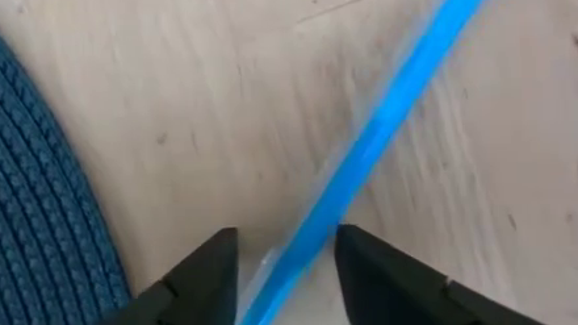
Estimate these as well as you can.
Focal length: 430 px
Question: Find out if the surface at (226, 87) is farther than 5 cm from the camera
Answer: Yes

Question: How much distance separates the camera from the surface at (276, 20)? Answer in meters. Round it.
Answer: ~0.10 m

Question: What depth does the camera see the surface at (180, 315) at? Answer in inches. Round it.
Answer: ~2 in

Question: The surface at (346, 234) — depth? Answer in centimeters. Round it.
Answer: ~10 cm

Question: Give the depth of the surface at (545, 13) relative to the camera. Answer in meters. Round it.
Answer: ~0.10 m

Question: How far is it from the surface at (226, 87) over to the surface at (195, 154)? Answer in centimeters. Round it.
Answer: ~2 cm

